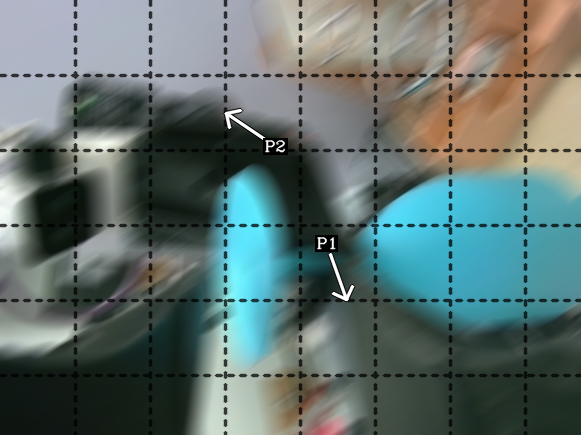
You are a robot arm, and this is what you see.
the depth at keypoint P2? Relative to the camera, keypoint P2 sits at a depth of 27.6 cm.
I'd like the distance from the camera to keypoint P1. From the lens, keypoint P1 is about 12.2 cm away.
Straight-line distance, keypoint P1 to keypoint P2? As the crow flies, keypoint P1 to keypoint P2 is 19.3 cm.
